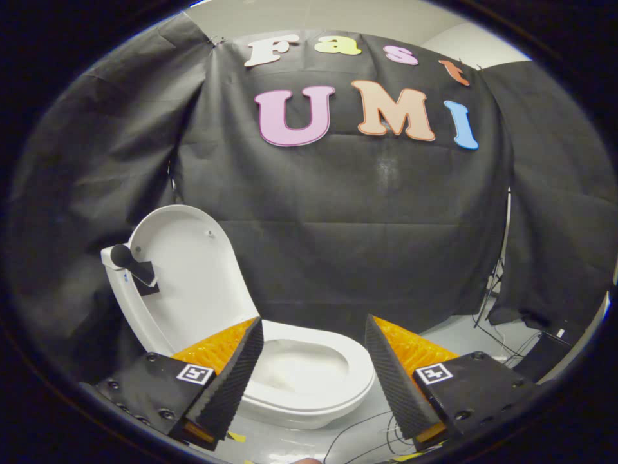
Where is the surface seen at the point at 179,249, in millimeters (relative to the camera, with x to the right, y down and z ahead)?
(-318, 46, 445)

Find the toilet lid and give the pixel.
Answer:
(187, 270)

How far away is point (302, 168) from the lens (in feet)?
2.405

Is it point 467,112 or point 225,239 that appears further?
point 467,112

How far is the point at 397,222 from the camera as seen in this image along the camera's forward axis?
750 millimetres

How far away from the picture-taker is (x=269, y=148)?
2.392 ft

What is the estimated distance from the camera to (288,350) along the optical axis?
0.498 meters

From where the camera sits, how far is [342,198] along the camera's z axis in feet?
2.442

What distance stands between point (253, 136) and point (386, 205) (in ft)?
1.955

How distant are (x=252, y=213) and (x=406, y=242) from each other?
607mm

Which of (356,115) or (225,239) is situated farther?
(356,115)

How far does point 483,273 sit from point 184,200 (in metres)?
1.504

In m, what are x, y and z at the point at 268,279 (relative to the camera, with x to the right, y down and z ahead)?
(-0.166, 0.217, 0.820)

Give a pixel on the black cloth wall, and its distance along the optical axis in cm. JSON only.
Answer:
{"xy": [354, 225], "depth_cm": 75.9}

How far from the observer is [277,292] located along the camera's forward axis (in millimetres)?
830

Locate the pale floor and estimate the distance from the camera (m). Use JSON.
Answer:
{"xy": [463, 335], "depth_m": 0.798}

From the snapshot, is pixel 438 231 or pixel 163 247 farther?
pixel 438 231

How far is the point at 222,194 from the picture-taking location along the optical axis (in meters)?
0.768

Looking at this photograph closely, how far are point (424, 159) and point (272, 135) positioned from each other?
59.9 cm

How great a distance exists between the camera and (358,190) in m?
0.736
